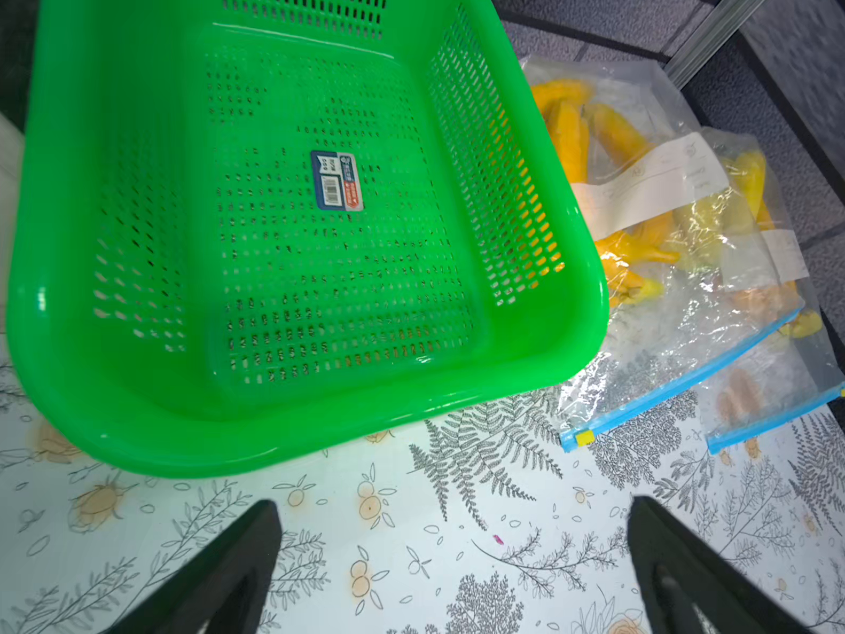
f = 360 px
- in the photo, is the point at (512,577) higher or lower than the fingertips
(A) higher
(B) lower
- B
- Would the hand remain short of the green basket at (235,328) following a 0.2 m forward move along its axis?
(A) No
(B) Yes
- A
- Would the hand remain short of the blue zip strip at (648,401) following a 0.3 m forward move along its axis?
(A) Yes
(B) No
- B
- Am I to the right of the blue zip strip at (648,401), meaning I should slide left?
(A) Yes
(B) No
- B
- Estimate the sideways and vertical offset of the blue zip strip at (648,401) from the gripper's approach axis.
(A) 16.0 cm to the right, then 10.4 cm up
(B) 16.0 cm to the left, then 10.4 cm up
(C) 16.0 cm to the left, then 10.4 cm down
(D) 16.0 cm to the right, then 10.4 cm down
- D
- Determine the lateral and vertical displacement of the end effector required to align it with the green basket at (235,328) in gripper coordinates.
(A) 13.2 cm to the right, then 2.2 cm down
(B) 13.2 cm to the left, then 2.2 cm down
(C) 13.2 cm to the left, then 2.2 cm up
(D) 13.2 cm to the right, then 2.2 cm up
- B
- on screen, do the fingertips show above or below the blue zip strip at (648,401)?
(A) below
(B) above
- A
